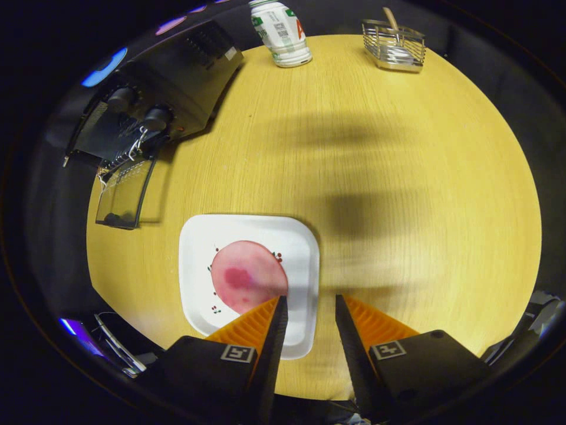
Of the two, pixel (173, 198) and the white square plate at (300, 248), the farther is pixel (173, 198).
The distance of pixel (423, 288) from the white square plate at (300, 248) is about 119 millimetres.
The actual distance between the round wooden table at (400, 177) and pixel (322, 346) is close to 202 millimetres.
